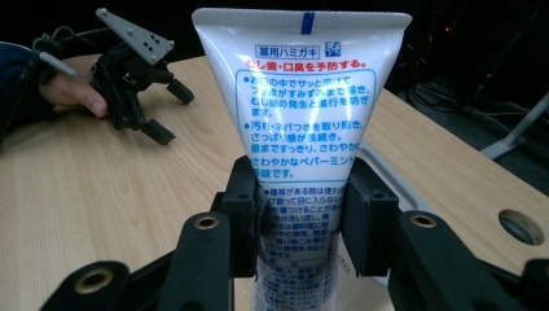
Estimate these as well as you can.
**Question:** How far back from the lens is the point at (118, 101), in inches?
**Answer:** 13.1 inches.

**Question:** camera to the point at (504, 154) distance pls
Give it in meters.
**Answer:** 1.360 meters.

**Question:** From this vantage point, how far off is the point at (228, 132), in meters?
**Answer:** 0.409 meters.

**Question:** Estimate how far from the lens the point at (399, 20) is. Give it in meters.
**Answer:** 0.074 meters.

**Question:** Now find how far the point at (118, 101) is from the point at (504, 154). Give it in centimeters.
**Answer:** 166.3 centimeters.

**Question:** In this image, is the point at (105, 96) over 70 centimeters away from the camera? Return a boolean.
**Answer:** False

